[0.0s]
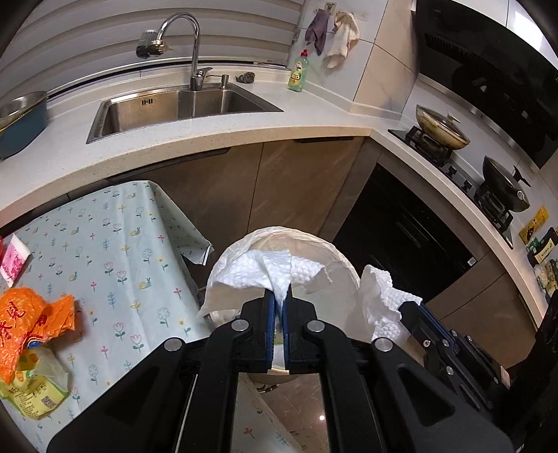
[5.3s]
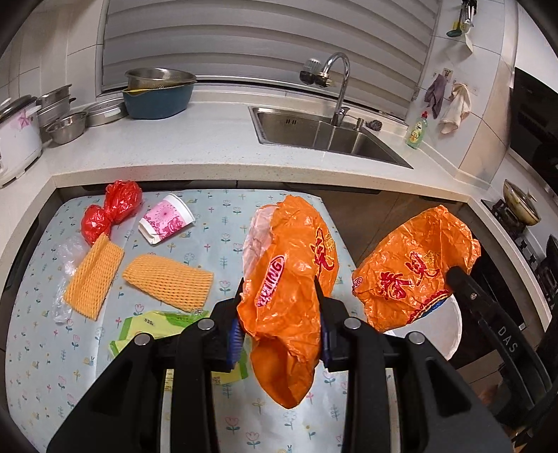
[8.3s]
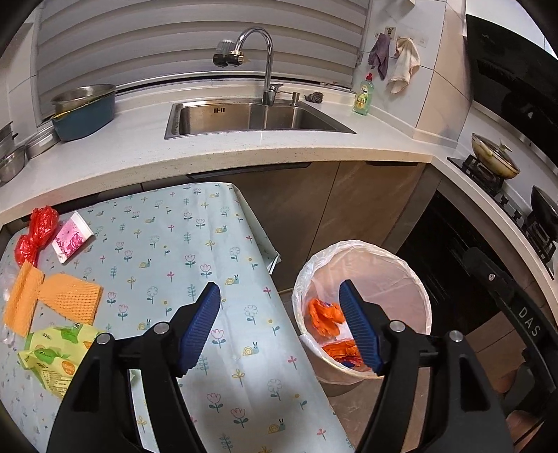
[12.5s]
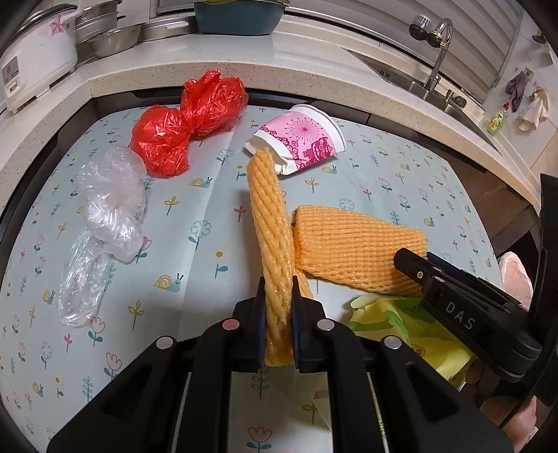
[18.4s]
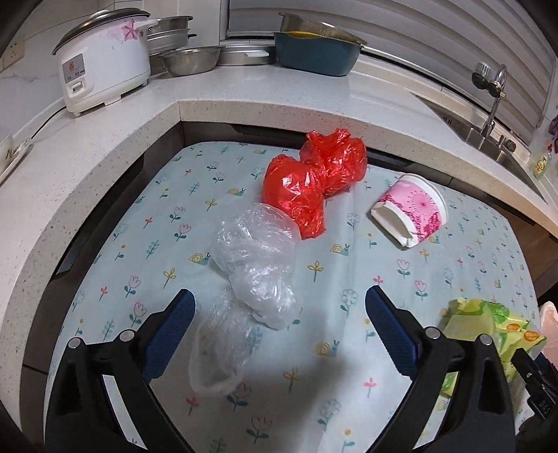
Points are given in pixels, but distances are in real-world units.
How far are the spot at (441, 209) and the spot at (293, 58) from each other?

524 mm

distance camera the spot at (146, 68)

343 mm

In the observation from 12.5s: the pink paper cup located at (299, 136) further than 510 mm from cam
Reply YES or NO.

NO

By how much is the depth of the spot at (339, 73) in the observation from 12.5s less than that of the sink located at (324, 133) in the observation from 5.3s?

636 mm

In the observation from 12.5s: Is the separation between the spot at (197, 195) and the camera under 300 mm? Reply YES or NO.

YES

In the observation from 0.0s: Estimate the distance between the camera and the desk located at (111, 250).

265 mm

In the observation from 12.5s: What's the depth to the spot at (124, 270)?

136 mm

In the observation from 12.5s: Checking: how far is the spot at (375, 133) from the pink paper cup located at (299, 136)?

189 mm

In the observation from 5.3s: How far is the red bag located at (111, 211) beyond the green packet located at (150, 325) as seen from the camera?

116 mm

